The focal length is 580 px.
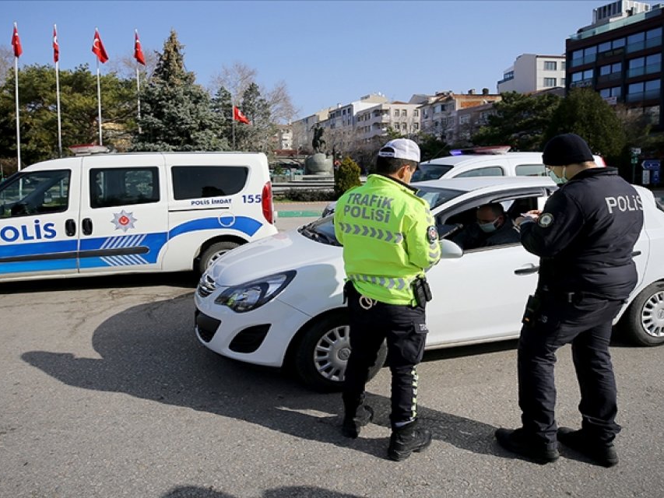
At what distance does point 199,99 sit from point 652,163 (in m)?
30.5

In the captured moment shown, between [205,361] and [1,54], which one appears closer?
[205,361]

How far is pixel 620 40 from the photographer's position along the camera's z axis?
63261mm

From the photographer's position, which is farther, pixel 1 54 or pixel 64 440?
pixel 1 54

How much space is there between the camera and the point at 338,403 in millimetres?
3969

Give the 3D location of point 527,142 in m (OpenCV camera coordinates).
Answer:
(15.94, -8.76, 48.24)

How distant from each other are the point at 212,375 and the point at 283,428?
1065 mm

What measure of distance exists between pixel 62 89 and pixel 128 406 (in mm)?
37994

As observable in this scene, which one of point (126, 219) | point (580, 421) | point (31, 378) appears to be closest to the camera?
point (580, 421)

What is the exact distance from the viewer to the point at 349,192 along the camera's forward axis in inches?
133

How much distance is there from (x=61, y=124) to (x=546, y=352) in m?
37.1

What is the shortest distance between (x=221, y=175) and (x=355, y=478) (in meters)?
5.33

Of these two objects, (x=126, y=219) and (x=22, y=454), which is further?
(x=126, y=219)

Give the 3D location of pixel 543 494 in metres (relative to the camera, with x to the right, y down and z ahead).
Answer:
(1.04, 1.21, 2.91)

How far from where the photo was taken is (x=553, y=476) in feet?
10.1

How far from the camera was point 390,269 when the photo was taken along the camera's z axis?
123 inches

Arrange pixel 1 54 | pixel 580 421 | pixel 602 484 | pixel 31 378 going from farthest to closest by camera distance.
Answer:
pixel 1 54 → pixel 31 378 → pixel 580 421 → pixel 602 484

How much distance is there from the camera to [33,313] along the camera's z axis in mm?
6335

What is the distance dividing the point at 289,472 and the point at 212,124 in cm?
2583

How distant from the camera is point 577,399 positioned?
4016 millimetres

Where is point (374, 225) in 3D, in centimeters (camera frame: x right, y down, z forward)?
(23, -13, 313)

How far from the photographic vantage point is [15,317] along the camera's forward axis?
242 inches

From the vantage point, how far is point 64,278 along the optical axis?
23.9 feet
